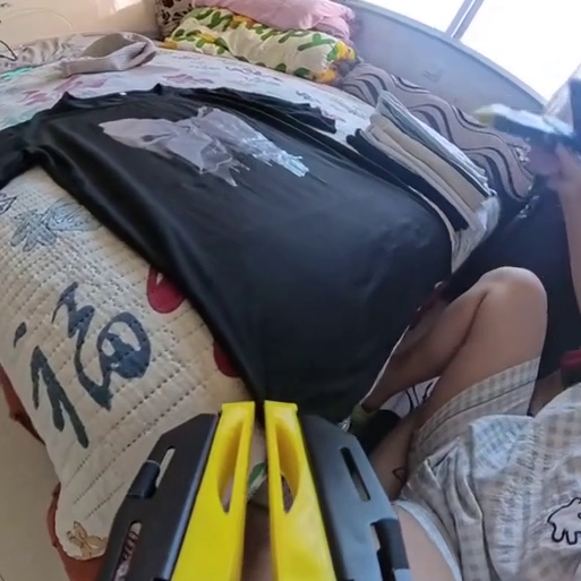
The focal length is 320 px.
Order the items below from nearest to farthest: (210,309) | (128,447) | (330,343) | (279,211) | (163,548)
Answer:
(163,548), (128,447), (210,309), (330,343), (279,211)

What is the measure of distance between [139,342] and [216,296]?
6.0 cm

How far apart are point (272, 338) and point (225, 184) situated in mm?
216

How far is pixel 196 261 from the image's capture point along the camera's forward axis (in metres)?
0.223

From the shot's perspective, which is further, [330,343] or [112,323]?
[330,343]

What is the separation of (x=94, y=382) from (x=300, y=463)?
140mm

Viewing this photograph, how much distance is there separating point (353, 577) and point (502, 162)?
5.460ft

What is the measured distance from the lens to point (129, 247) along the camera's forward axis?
0.224 metres

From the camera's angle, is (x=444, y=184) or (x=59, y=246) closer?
(x=59, y=246)

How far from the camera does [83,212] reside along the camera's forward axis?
246mm

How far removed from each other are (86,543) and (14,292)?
19.9 cm

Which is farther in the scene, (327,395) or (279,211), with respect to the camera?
(279,211)

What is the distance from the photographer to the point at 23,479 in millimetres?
381

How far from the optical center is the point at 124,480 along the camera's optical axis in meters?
0.138

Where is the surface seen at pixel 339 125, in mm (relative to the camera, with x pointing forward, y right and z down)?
(774, 125, -423)

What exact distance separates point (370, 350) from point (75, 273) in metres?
0.261

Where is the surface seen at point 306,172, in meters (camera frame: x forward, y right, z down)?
(0.464, 0.025, -0.173)

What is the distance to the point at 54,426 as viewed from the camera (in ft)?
0.498

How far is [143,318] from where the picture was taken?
0.180 m

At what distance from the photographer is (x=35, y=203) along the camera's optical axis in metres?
0.246

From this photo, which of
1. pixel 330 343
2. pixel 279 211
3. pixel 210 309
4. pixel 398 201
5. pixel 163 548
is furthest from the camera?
pixel 398 201

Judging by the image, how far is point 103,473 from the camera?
14.0cm

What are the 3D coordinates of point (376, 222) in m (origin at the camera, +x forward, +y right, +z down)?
(0.424, 0.113, -0.094)
